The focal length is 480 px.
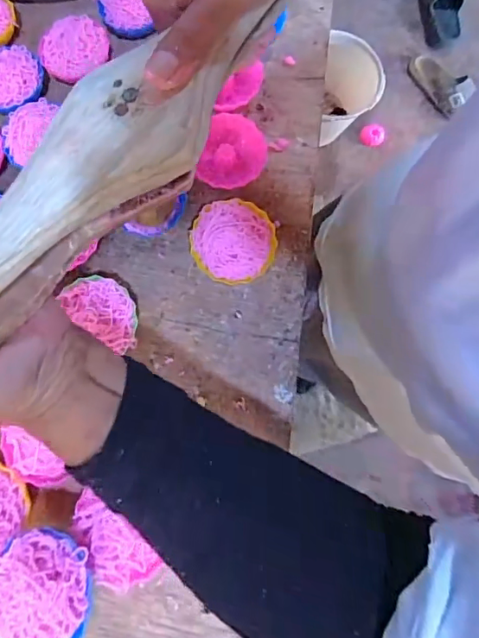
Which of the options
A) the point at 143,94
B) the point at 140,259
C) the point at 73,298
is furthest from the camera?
the point at 140,259

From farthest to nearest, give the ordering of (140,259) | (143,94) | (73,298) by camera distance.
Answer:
(140,259) > (73,298) > (143,94)

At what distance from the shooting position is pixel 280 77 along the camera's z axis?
389 mm

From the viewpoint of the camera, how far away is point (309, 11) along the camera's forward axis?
39.3cm

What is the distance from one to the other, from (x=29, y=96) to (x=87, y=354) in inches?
8.96

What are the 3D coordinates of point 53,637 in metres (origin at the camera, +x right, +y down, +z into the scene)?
(-0.107, 0.161, 0.311)

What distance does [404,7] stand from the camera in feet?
3.990

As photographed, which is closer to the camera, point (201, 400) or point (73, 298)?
point (73, 298)

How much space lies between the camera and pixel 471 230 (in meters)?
0.274

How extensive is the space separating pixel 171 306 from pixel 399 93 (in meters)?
1.205

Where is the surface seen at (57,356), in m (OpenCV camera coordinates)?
(-0.094, 0.015, 0.248)

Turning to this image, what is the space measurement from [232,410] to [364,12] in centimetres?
129.2

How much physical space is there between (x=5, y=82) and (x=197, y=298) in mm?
236

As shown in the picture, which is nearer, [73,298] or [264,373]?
[73,298]

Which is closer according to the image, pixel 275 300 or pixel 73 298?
pixel 73 298

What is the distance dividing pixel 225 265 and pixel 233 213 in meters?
0.038

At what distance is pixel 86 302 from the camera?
1.111 ft

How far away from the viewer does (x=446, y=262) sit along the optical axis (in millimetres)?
287

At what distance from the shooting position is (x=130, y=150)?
199 mm

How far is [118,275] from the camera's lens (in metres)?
0.369

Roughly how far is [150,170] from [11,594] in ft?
0.816

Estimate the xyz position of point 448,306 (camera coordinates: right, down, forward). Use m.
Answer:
(0.106, -0.015, 0.286)

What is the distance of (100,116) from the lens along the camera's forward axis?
19.6 centimetres
